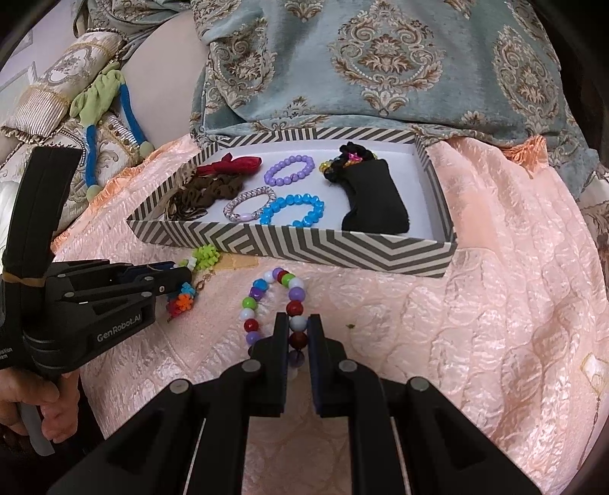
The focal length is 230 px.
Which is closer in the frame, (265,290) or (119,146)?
(265,290)

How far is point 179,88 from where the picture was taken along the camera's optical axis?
0.506 meters

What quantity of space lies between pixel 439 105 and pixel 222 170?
1.218ft

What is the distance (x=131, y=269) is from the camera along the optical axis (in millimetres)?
154

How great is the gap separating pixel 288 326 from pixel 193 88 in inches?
28.18

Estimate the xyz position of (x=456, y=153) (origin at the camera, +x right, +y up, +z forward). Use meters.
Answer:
(0.224, 0.146, 0.240)

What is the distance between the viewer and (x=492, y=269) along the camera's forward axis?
0.132 m

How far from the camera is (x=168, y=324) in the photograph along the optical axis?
159 mm

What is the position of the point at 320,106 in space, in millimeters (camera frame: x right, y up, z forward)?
(49, 284, 363)

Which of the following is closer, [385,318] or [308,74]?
[385,318]

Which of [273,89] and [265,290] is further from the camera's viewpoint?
[273,89]

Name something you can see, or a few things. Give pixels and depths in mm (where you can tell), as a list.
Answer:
- flower-bead bracelet [205, 253]
- multicolour round-bead bracelet [262, 288]
- striped box [342, 251]: 156 mm

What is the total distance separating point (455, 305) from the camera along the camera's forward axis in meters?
0.128

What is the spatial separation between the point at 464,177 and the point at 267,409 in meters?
0.281

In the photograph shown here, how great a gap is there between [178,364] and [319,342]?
106mm

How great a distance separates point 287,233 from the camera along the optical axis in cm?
15.8

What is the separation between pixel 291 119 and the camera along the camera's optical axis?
1.257 feet

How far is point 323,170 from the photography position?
0.266 metres
